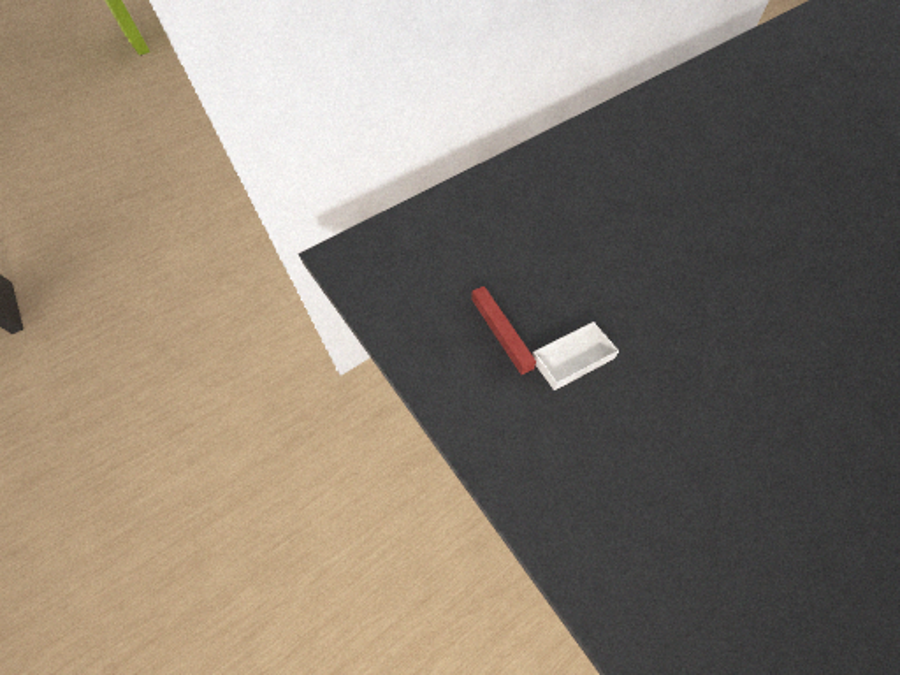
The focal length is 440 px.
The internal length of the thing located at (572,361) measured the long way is 10.1 centimeters.
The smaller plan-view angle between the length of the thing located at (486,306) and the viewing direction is 25°.
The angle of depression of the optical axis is 58°.
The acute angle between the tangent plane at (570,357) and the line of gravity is 90°.
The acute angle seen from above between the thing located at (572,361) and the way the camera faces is 63°.
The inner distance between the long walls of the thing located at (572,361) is 5.3 centimeters.
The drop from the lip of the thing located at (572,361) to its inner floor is 2.0 centimeters.
